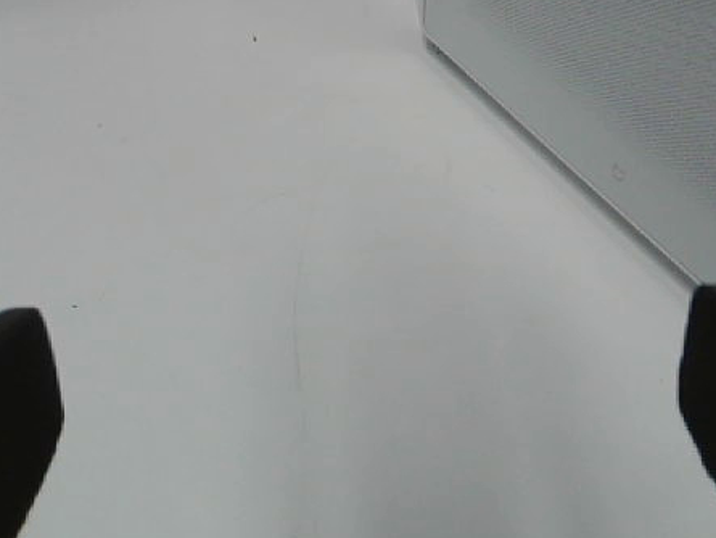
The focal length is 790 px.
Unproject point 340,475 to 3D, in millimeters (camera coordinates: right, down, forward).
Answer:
(-8, 90, 358)

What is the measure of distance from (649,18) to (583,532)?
0.732 feet

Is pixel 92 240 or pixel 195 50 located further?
pixel 195 50

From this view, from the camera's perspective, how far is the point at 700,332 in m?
0.12

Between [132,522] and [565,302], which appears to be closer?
[132,522]

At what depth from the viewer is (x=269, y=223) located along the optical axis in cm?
44.5

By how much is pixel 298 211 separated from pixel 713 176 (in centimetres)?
21.6

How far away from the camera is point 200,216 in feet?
1.47

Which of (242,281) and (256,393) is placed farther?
(242,281)

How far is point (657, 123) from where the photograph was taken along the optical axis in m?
0.37

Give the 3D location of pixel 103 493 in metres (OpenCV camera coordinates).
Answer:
(-0.109, 0.096, 0.357)

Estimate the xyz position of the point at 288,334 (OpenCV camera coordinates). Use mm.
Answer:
(-35, 32, 401)

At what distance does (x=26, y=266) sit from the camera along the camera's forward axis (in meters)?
0.43

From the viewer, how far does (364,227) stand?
1.448ft

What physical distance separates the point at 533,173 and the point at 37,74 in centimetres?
33.2

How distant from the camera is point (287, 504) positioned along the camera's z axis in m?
0.35

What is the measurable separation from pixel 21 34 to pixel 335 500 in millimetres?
403

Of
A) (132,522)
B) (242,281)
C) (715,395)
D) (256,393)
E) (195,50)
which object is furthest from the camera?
(195,50)

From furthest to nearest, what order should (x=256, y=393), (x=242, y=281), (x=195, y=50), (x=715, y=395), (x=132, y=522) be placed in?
(x=195, y=50) > (x=242, y=281) > (x=256, y=393) > (x=132, y=522) > (x=715, y=395)

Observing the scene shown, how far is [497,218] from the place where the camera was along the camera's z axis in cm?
44.3

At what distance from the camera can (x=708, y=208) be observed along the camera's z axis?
370 millimetres

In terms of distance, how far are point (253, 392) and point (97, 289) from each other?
0.348ft

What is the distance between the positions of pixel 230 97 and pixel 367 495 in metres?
0.27
